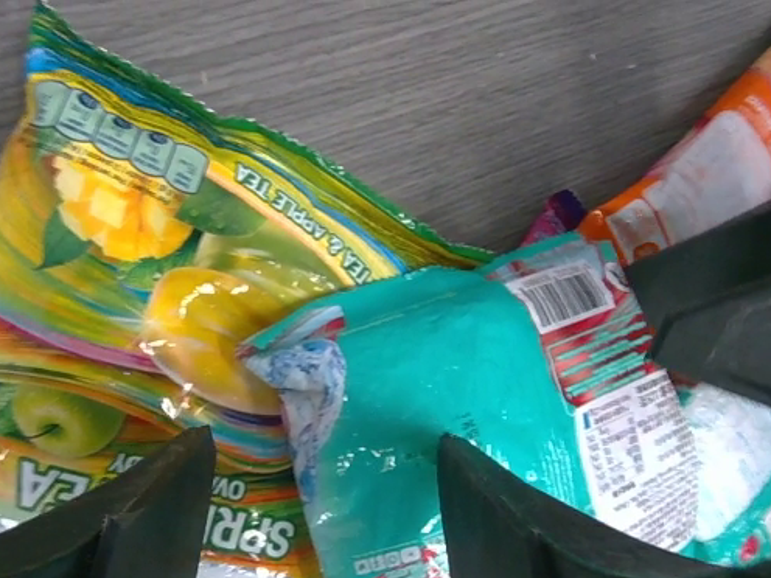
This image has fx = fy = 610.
Camera's view: is rightward or leftward the way to push the teal packet near (x=515, y=356) so it ends up touching the orange packet near (x=760, y=139)?
Answer: Rightward
Of the teal packet near (x=515, y=356) and the orange packet near (x=760, y=139), how many sit further left in the photo than the orange packet near (x=760, y=139): none or one?
Answer: One
If a torch held at the camera lights two identical objects, which ends up lit more strongly, the teal packet near (x=515, y=356) or the orange packet near (x=760, y=139)?
Answer: The teal packet
If a spotlight crossed the photo starting at the left edge, would it light the purple packet near (x=565, y=212) after or before lighting the centre?
Answer: After
Which way, left or right, should the purple packet near (x=565, y=212) be pushed, as seen from the camera, to bring it to the middle of the picture?
Answer: Left
